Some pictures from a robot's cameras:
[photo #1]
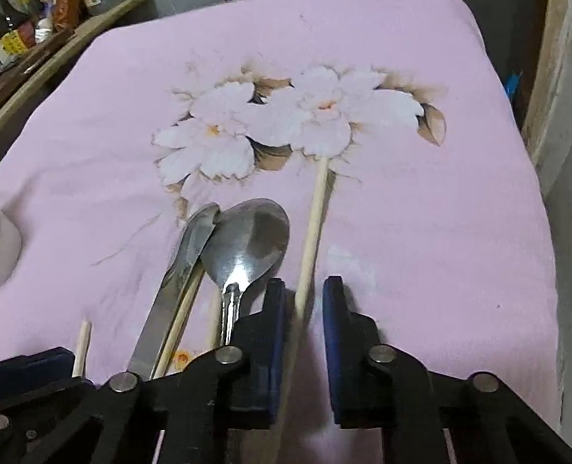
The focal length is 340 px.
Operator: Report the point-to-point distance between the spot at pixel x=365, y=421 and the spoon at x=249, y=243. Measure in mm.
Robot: 89 millimetres.
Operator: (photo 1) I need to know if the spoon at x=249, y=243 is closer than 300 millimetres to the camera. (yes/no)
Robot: Yes.
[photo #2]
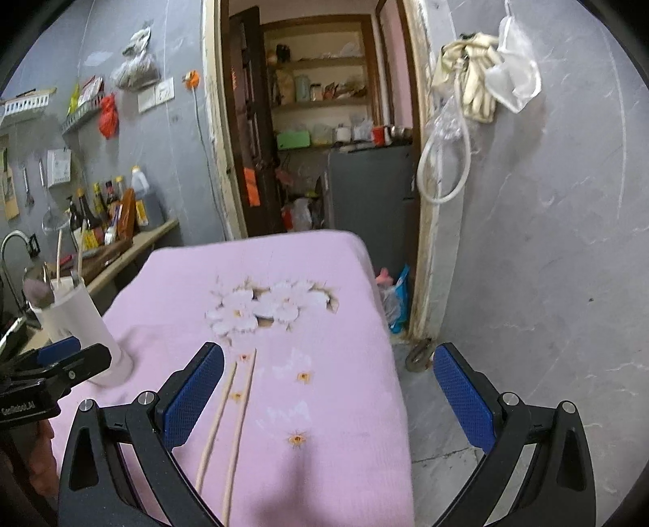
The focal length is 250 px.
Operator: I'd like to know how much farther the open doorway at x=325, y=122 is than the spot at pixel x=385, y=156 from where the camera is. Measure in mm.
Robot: 733 millimetres.
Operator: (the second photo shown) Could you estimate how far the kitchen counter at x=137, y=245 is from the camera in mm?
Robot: 625 millimetres.
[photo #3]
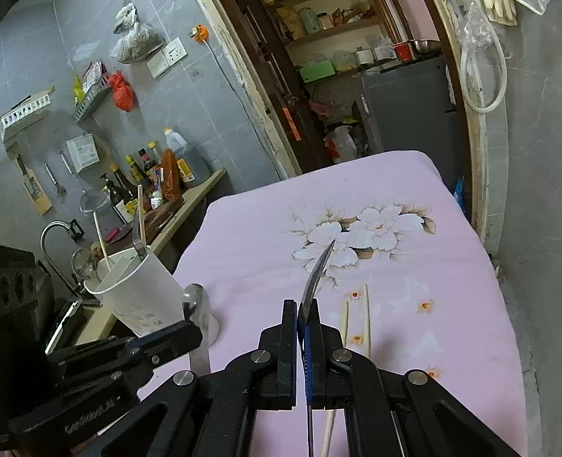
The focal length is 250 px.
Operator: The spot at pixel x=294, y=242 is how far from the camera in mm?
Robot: 353 millimetres.
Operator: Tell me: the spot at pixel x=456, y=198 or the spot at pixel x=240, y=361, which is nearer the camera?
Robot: The spot at pixel x=240, y=361.
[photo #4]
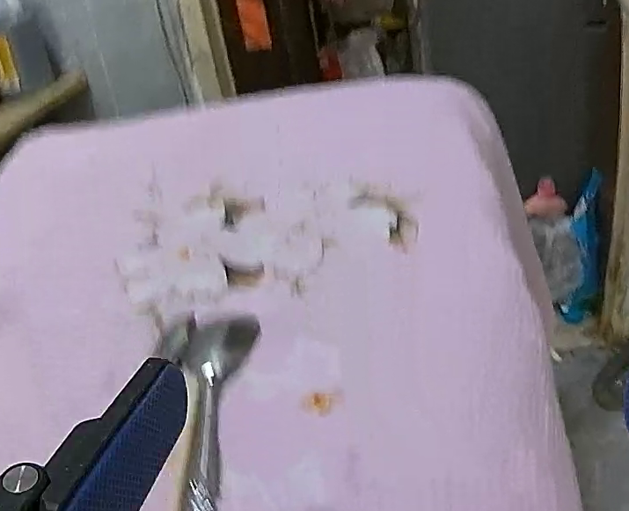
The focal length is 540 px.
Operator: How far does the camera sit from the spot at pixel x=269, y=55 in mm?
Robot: 1537 millimetres.
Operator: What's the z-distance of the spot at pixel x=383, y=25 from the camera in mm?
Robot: 1799 millimetres.
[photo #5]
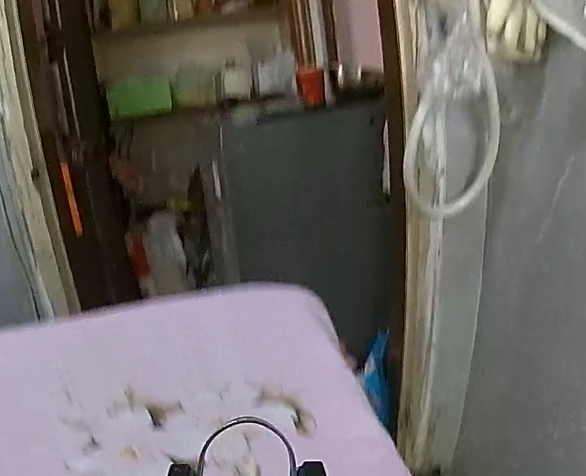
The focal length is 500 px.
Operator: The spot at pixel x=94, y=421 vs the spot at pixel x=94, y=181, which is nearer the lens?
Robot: The spot at pixel x=94, y=421.
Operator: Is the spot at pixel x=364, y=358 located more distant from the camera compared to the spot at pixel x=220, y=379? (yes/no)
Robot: Yes.
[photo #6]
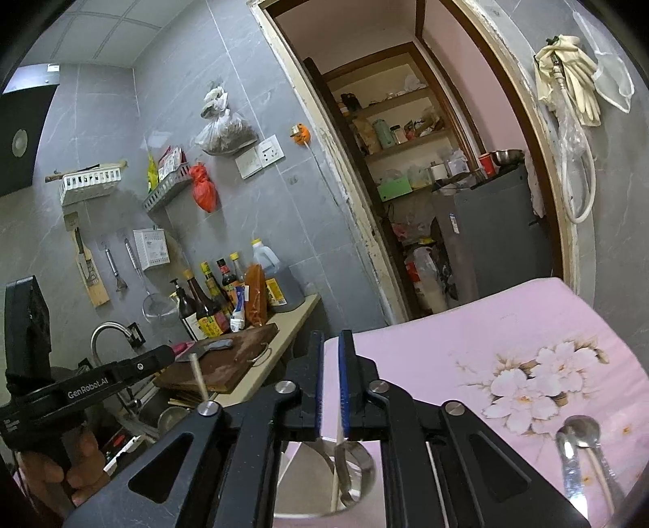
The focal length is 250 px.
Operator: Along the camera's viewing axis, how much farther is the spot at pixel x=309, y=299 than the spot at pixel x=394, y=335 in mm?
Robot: 408 millimetres.
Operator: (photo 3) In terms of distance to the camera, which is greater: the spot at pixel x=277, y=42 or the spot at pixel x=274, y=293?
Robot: The spot at pixel x=277, y=42.
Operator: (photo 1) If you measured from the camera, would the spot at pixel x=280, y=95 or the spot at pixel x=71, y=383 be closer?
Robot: The spot at pixel x=71, y=383.
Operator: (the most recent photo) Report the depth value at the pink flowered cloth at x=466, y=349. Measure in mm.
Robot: 316 millimetres.
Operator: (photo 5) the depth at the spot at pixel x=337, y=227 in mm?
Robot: 1315 millimetres.
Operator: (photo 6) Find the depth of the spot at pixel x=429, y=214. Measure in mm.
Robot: 1793 millimetres.
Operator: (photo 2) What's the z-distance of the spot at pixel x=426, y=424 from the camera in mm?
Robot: 790 millimetres.
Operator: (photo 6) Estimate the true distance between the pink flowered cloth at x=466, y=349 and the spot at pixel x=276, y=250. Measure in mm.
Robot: 669 millimetres.
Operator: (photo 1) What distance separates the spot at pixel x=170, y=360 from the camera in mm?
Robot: 124 millimetres.
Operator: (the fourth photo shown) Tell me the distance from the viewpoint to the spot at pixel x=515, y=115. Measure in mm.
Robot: 1149 millimetres.
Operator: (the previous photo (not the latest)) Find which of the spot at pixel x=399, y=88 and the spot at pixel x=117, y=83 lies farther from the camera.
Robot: The spot at pixel x=117, y=83.
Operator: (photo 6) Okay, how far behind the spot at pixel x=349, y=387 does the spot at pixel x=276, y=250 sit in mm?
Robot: 758 millimetres.
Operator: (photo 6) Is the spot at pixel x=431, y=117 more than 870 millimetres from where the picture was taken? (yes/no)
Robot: Yes.
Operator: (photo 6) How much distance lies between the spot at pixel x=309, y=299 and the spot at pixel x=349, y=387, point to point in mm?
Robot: 758 millimetres.
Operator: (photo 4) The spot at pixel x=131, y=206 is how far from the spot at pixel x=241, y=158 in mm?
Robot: 92 millimetres.
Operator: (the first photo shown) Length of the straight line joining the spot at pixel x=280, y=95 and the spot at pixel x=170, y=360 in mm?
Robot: 170 millimetres.
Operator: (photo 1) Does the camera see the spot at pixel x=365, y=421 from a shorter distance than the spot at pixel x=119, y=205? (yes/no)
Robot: Yes.
